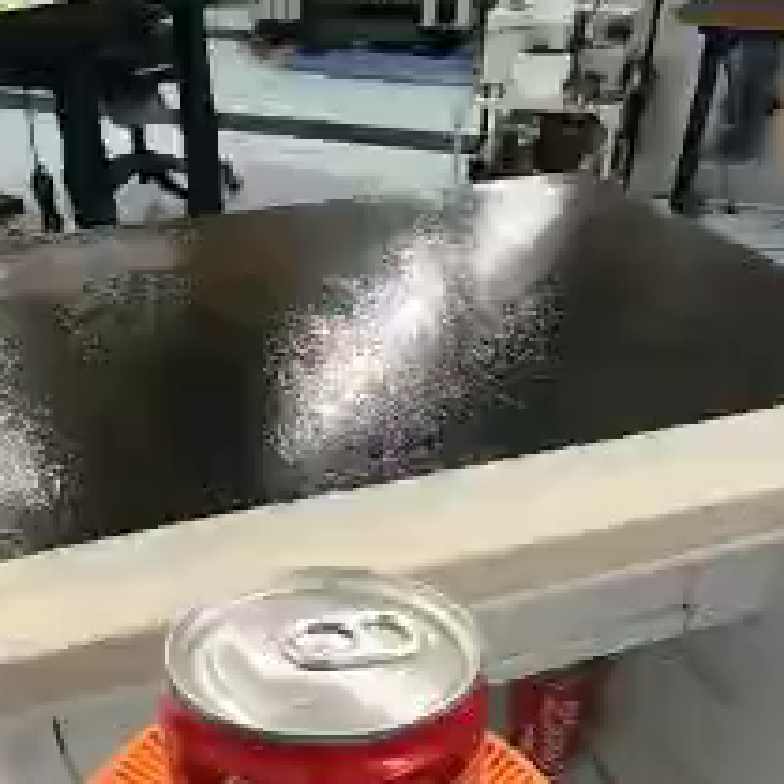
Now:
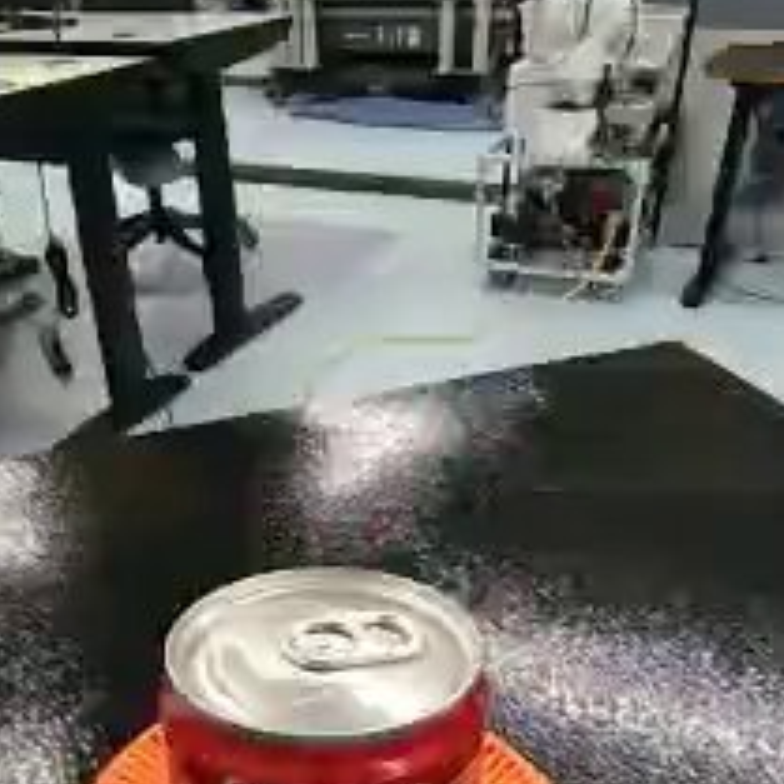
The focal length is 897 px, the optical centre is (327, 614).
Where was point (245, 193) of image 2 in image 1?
[228, 139]
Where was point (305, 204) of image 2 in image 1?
[287, 151]
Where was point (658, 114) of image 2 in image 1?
[630, 60]
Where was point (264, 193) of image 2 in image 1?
[246, 140]
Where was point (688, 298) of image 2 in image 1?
hidden
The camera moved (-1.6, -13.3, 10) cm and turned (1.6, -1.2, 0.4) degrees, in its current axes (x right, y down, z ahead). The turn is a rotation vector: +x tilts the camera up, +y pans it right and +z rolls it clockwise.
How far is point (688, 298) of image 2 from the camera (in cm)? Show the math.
Match in image 1: hidden, so can't triangulate
Estimated depth ≈ 280.7 cm
